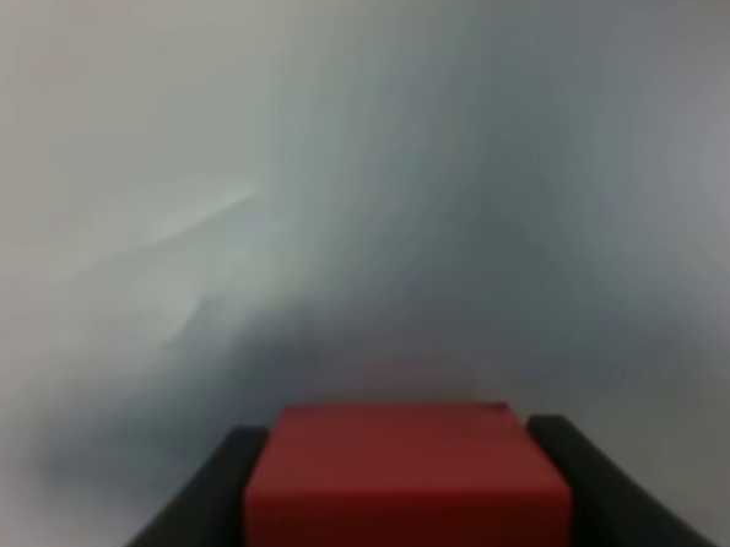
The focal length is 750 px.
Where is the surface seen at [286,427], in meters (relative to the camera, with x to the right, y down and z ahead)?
(-0.013, 0.025, 0.122)

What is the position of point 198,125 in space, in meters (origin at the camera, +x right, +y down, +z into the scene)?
(-0.029, -0.025, 0.128)

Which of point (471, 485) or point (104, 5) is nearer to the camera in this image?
point (471, 485)

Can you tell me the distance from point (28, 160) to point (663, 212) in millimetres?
108

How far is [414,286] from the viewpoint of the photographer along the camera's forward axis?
0.426 feet

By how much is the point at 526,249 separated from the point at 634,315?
0.021 meters

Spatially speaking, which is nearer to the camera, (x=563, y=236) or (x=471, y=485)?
(x=471, y=485)

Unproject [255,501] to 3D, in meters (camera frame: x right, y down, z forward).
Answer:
(-0.014, 0.030, 0.098)

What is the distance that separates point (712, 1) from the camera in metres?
0.121

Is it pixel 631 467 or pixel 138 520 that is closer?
pixel 138 520

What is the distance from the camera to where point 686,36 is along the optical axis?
0.401ft

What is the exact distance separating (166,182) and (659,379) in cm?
9.1

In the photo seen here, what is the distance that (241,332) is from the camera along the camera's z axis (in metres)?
0.132

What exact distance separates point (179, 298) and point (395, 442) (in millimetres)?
46

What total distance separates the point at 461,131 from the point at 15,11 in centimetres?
7.8

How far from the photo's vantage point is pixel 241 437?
12.1 cm

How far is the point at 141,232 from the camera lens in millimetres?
131

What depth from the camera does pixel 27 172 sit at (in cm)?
13.0

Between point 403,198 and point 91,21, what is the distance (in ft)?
0.197

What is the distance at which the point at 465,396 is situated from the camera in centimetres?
13.2

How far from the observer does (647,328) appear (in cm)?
12.7
